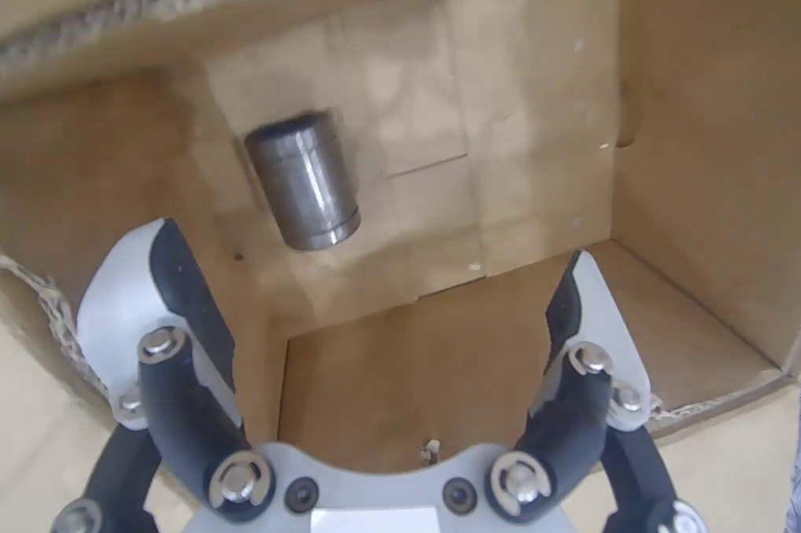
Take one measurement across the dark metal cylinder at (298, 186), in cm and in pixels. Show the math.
Actual span ≈ 4.8 cm
Edges: (265, 197), (347, 170)
Span in the image = √((347 - 265)² + (197 - 170)²) = 86 px
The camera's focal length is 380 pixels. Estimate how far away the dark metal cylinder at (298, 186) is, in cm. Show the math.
Depth = focal length × actual span / span in the image = 380 × 4.8 / 86 = 21.2 cm
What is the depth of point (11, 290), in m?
0.100
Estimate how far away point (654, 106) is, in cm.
23.2
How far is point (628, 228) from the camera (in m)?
0.291
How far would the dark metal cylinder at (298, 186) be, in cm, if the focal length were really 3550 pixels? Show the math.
Depth = focal length × actual span / span in the image = 3550 × 4.8 / 86 = 198.1 cm
